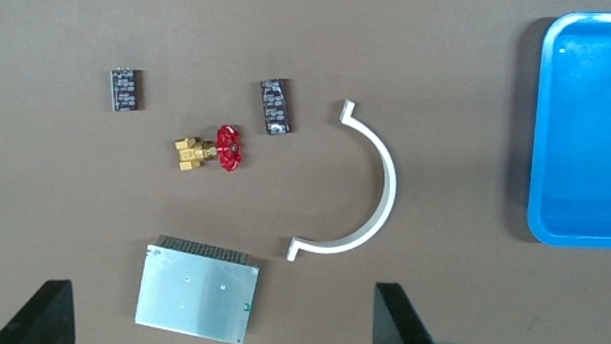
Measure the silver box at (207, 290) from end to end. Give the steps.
Actual span ≈ 12.8 cm
Opposite edges: (143, 278), (252, 300)
Apparent span = sqrt((252 - 143)^2 + (300 - 278)^2) = 111 px
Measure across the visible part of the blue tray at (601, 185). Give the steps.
Actual span ≈ 26.1 cm
Opposite edges: (600, 13), (600, 247)
Apparent span = 247 - 13 = 234 px
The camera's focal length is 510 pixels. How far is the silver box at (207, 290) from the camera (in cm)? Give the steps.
Distance from the camera = focal length * actual span / apparent span = 510 * 12.8 / 111 = 58.8 cm
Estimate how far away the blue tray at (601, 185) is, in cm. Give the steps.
Distance from the camera = focal length * actual span / apparent span = 510 * 26.1 / 234 = 56.9 cm
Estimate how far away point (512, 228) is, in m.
0.60
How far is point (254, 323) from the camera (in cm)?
62.3
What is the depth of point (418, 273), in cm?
61.3
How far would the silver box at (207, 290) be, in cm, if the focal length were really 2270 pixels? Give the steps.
Distance from the camera = focal length * actual span / apparent span = 2270 * 12.8 / 111 = 261.8 cm
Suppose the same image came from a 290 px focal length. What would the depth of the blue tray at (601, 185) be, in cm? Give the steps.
Distance from the camera = focal length * actual span / apparent span = 290 * 26.1 / 234 = 32.3 cm
